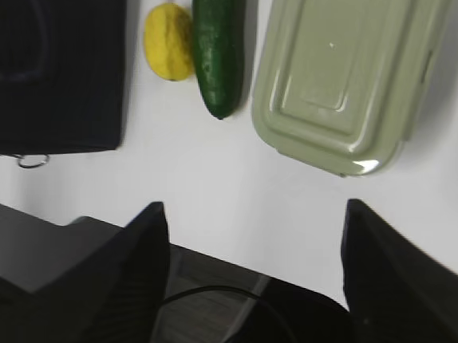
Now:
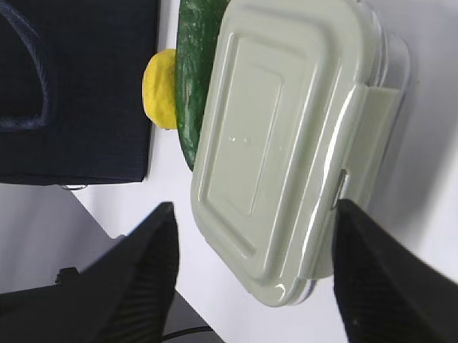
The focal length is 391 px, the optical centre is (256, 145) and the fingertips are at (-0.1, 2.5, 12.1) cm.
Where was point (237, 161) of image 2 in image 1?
[324, 64]
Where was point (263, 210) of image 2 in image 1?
[357, 99]
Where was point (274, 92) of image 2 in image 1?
[360, 3]
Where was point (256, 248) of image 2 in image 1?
[352, 130]
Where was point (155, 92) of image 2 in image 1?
[167, 41]
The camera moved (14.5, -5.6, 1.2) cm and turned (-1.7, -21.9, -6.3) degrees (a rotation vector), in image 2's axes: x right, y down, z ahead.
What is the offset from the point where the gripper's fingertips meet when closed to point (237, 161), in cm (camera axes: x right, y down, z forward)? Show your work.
Same point in image 1: (324, 64)
Lens distortion: small
With the camera's turn undone = (324, 64) rotated by (1.7, 21.9, 6.3) degrees = (511, 56)
Parallax in x = 511 - 237 = 274 px
Pixels from centre = 511 - 256 = 255 px
Depth = (focal length * move right - pixels from centre * move ahead) / parallax = (391 * 14.5 - 255 * 1.2) / 274 = (5669.5 - 306) / 274 = 5363.5 / 274 = 19.6 cm
Right of the camera = (x - centre x) * depth / focal length = (237 - 256) * 19.6 / 391 = -1.0 cm
Down from the camera = (y - centre y) * depth / focal length = (161 - 145) * 19.6 / 391 = 0.8 cm
Offset = (right, down, depth) - fingertips = (-1.0, 0.8, 19.6) - (-0.1, 2.5, 12.1) = (-0.9, -1.7, 7.5) cm
Is that point where the fingertips would close? no
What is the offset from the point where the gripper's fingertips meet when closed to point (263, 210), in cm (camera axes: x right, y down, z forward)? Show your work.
Same point in image 1: (357, 99)
Lens distortion: small
With the camera's turn undone = (357, 99) rotated by (1.7, 21.9, 6.3) degrees = (551, 100)
Parallax in x = 551 - 263 = 288 px
Pixels from centre = 551 - 256 = 295 px
Depth = (focal length * move right - pixels from centre * move ahead) / parallax = (391 * 14.5 - 295 * 1.2) / 288 = (5669.5 - 354) / 288 = 5315.5 / 288 = 18.5 cm
Right of the camera = (x - centre x) * depth / focal length = (263 - 256) * 18.5 / 391 = 0.3 cm
Down from the camera = (y - centre y) * depth / focal length = (210 - 145) * 18.5 / 391 = 3.1 cm
Offset = (right, down, depth) - fingertips = (0.3, 3.1, 18.5) - (-0.1, 2.5, 12.1) = (0.4, 0.6, 6.4) cm
Is that point where the fingertips would close? no
